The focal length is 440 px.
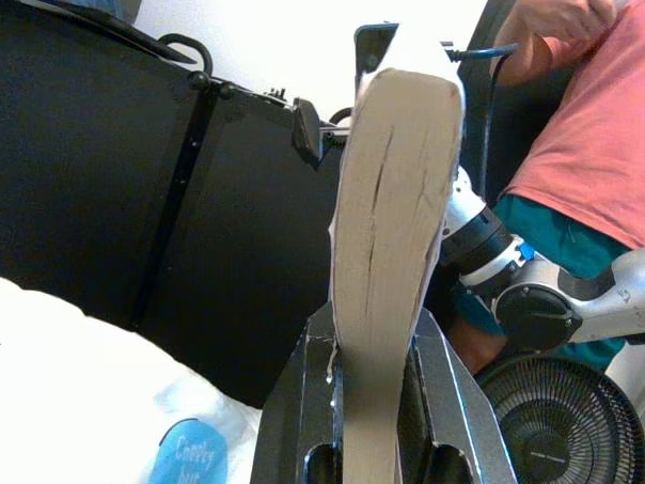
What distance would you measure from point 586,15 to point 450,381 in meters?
0.699

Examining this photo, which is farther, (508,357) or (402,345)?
(508,357)

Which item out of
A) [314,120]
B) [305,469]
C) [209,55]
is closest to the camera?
[305,469]

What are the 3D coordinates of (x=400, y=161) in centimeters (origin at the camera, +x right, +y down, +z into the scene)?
(1.1, -1.2, 6.3)

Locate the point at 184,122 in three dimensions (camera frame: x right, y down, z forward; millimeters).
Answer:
(-257, -221, 813)

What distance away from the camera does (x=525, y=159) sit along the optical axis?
0.808 metres

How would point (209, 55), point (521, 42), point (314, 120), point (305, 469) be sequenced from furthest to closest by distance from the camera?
point (209, 55) → point (521, 42) → point (314, 120) → point (305, 469)

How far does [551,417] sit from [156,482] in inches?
26.05

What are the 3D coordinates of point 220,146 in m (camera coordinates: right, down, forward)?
(-0.190, -0.176, 0.816)

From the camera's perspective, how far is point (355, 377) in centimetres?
7.9

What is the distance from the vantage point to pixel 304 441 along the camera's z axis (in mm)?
64

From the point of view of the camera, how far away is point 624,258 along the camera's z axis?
34.7cm

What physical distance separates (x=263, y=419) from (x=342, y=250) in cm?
3.1

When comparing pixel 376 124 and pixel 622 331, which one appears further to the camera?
pixel 622 331

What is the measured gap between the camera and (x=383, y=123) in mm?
62

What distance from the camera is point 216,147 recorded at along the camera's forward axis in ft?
2.681

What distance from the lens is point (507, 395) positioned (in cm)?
72.8

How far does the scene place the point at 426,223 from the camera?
65 millimetres

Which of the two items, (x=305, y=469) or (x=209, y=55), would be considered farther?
(x=209, y=55)

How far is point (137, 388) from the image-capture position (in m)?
0.358

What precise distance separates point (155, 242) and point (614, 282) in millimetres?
762

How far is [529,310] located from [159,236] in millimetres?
702

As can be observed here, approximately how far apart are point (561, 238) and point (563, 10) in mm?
349
